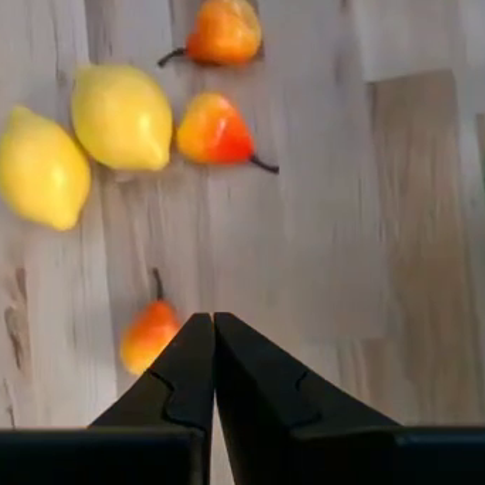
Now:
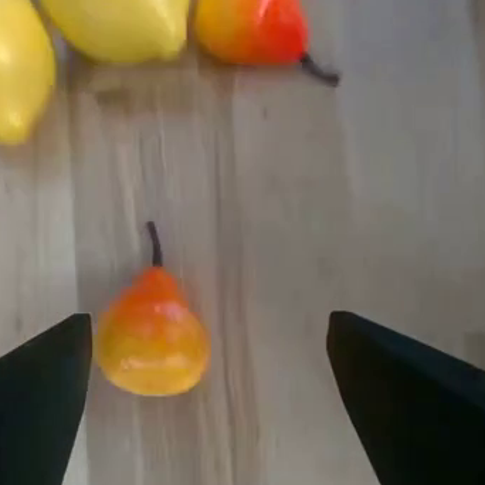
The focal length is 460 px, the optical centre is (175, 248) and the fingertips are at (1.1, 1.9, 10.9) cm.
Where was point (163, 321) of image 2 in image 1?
[162, 338]
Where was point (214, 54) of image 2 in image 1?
[192, 160]
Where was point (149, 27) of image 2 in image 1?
[145, 153]
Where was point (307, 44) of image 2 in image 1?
[254, 149]
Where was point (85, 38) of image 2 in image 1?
[105, 158]
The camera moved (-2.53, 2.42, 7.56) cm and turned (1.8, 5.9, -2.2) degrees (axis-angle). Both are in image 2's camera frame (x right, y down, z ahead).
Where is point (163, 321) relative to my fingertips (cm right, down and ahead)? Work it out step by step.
Match in image 1: (162, 338)
Lens distortion: small
Without the rotation = (162, 338) rotated by (-1.8, -5.9, 2.2) degrees = (110, 352)
Parallax in x = 110 − 163 = -53 px
Pixels from centre = 110 − 175 = -65 px
Depth = (focal length × move right − pixels from centre × move ahead) ÷ parallax = (460 × (-2.53) − (-65) × 7.56) ÷ (-53) = (-1163.8 − (-491.4)) ÷ (-53) = -672.4 ÷ (-53) = 12.7 cm
Right of the camera = (x − centre x) × depth ÷ focal length = (163 − 175) × 12.7 ÷ 460 = -0.3 cm
Down from the camera = (y − centre y) × depth ÷ focal length = (321 − 248) × 12.7 ÷ 460 = 2.0 cm
Offset = (right, down, depth) − fingertips = (-0.3, 2.0, 12.7) − (1.1, 1.9, 10.9) = (-1.4, 0.1, 1.8) cm
Between the fingers? no
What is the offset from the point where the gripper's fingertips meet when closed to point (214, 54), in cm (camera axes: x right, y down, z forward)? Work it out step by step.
Match in image 1: (192, 160)
Lens distortion: small
Without the rotation = (192, 160) rotated by (-1.8, -5.9, 2.2) degrees = (148, 175)
Parallax in y = 175 − 54 = 121 px
Pixels from centre = 175 − 248 = -73 px
Depth = (focal length × move down − pixels from centre × move ahead) ÷ parallax = (460 × 2.42 − (-73) × 7.56) ÷ 121 = (1113.2 − (-551.88)) ÷ 121 = 1665.08 ÷ 121 = 13.8 cm
Right of the camera = (x − centre x) × depth ÷ focal length = (214 − 175) × 13.8 ÷ 460 = 1.2 cm
Down from the camera = (y − centre y) × depth ÷ focal length = (54 − 248) × 13.8 ÷ 460 = -5.8 cm
Offset = (right, down, depth) − fingertips = (1.2, -5.8, 13.8) − (1.1, 1.9, 10.9) = (0.1, -7.7, 2.9) cm
Between the fingers? no
